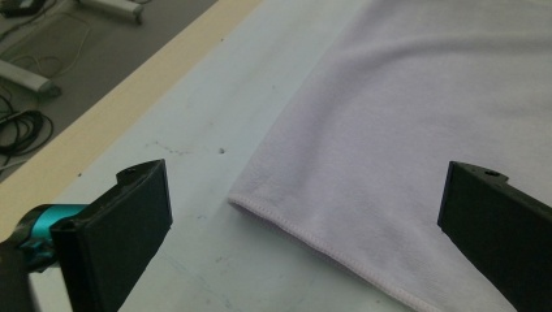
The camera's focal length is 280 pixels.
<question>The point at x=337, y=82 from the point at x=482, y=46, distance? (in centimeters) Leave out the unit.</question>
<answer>15.6</answer>
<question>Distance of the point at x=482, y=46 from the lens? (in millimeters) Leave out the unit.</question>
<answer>283</answer>
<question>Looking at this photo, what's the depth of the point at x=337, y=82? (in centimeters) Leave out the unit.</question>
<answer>27.0</answer>
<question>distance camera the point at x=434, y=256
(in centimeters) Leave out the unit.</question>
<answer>18.5</answer>
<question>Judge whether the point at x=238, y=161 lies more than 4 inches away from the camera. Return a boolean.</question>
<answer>True</answer>
